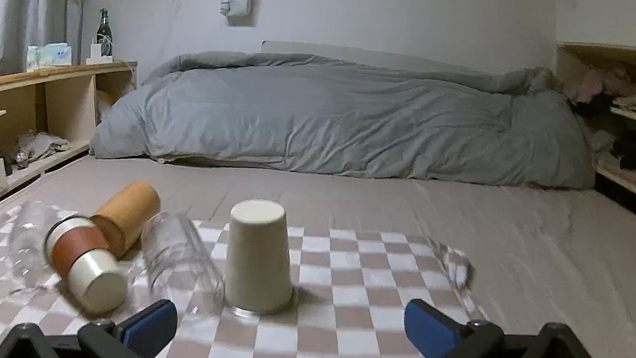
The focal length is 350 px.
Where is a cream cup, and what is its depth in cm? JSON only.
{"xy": [259, 260], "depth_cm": 34.4}
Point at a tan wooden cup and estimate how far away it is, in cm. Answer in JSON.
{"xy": [130, 215], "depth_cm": 43.5}
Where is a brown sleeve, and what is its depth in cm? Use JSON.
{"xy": [79, 245], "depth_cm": 33.0}
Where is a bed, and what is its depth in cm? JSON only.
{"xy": [522, 227], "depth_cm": 75.3}
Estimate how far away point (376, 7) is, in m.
1.229
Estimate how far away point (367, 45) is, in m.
1.298
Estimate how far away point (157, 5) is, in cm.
123.8
